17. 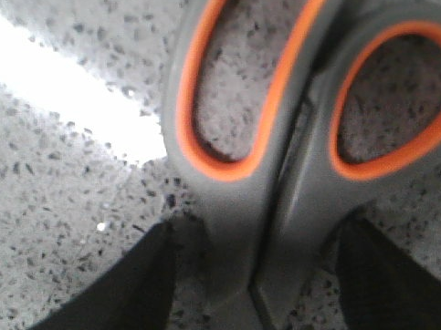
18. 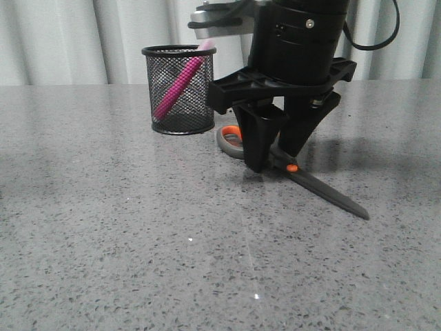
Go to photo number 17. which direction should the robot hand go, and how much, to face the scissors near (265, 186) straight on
right: 0.0 in; up: 0.7 in
